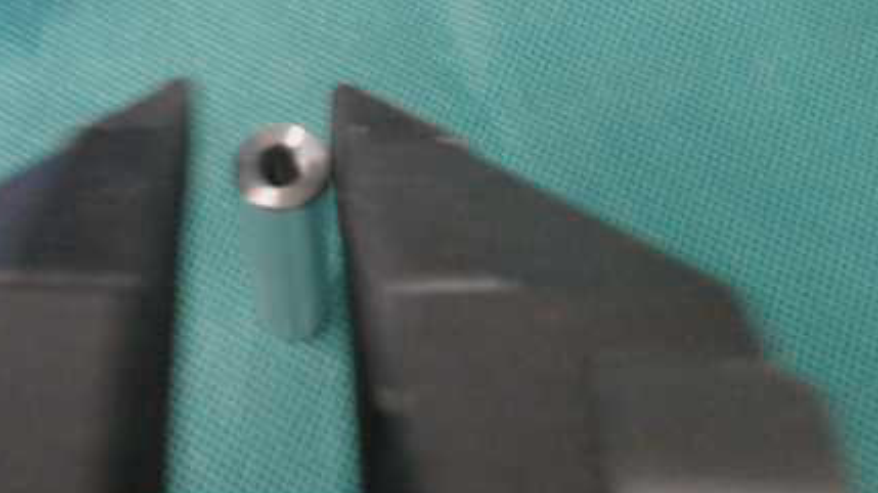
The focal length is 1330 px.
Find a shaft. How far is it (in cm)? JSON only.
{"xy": [285, 230], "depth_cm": 15.9}
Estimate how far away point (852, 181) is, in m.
0.207
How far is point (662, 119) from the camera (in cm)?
21.4
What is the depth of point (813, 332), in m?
0.195
